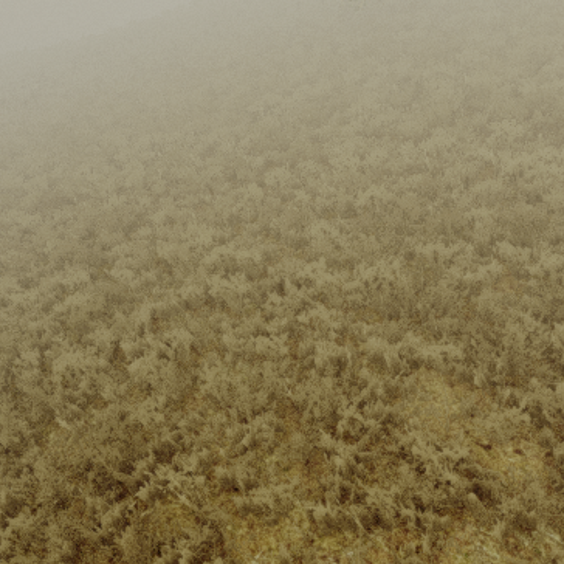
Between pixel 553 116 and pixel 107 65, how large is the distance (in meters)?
20.9

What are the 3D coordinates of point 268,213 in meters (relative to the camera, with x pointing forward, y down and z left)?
(8.60, -1.23, 0.27)

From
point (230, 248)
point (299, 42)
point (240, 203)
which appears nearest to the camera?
point (230, 248)

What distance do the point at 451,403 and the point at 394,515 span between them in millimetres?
1478

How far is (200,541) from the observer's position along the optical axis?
472 cm

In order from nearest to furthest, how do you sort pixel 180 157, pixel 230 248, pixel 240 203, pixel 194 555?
pixel 194 555 → pixel 230 248 → pixel 240 203 → pixel 180 157

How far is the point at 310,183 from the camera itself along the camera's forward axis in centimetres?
931

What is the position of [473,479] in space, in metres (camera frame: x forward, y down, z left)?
(4.79, 1.66, -1.60)

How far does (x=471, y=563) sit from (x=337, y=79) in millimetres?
11167

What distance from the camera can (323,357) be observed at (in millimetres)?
6063

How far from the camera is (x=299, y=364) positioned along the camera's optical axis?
6492 mm

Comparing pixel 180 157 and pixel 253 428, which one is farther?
pixel 180 157

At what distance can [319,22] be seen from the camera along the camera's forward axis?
749 inches

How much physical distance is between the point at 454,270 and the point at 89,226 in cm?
717

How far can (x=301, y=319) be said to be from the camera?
6502 millimetres

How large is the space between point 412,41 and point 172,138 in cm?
762

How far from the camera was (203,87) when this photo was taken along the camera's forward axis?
15025 mm

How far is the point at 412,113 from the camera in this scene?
11.0 metres

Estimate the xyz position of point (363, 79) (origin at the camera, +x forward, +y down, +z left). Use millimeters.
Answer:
(13361, -5523, -2142)

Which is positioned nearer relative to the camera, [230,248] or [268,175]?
[230,248]

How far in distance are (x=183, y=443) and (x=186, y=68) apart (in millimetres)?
15289

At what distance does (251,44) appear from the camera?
18.1m

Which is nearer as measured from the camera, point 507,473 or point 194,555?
point 194,555
